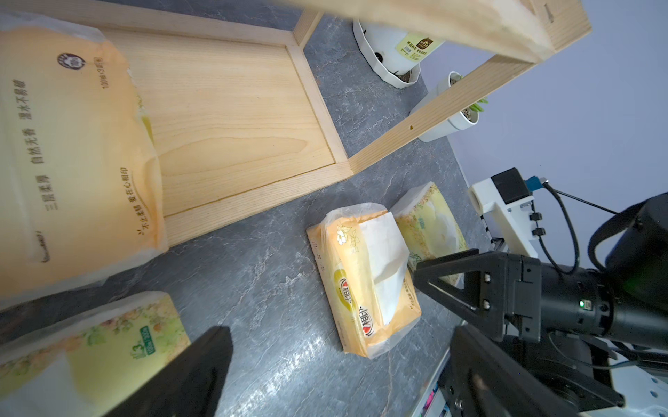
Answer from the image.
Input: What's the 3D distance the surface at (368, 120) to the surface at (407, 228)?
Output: 176 millimeters
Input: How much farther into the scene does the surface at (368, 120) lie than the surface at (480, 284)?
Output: 183 millimeters
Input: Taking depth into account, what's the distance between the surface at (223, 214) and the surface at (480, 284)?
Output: 216 millimeters
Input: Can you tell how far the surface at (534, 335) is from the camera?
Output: 176 millimeters
